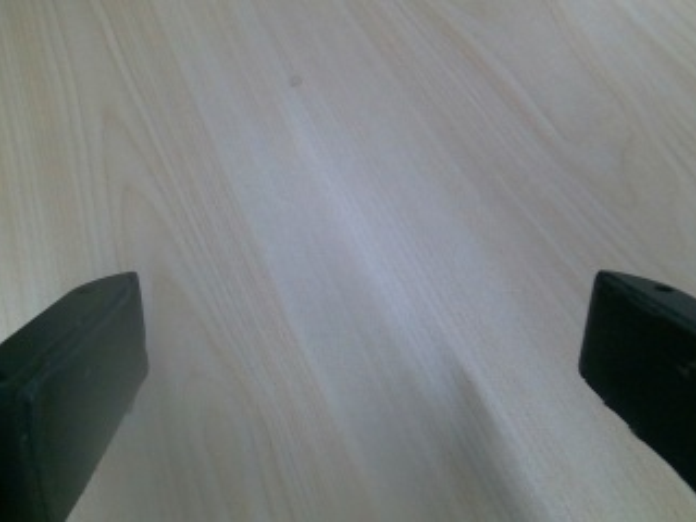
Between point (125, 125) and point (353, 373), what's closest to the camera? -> point (353, 373)
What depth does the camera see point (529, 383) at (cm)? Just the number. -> 14.9
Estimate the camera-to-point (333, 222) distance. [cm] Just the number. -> 17.3
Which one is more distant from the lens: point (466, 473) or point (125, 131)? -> point (125, 131)
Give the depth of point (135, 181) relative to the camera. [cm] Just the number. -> 18.2
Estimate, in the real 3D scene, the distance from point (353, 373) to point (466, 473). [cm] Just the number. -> 4.4
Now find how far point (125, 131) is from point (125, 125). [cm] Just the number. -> 0.3
